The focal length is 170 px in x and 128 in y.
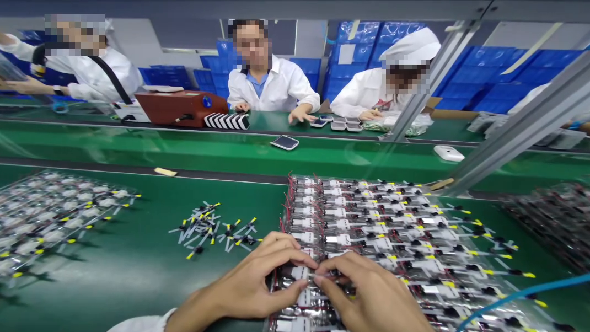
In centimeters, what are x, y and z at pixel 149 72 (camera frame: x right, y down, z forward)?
(-285.0, -242.8, 319.6)

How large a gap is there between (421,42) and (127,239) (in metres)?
1.15

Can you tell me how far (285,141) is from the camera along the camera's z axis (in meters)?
0.62

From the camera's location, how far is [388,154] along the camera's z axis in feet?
2.53

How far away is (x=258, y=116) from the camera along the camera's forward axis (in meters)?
1.17

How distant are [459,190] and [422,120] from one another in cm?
52.6

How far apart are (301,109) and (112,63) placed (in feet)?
3.48

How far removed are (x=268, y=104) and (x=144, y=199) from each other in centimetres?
94.6

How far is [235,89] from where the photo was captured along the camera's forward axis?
1084 millimetres

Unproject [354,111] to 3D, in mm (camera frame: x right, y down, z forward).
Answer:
(301, -371, 891)

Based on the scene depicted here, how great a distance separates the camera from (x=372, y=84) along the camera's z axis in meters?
0.94

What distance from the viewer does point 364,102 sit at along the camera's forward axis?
3.292 feet

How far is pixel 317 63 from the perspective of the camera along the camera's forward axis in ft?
9.46

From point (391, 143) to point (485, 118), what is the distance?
50.7 centimetres

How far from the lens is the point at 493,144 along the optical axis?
0.34m

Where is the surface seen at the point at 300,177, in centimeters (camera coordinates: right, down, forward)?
(1.2, 3.6, 41.3)

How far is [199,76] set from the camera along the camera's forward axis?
10.507 ft
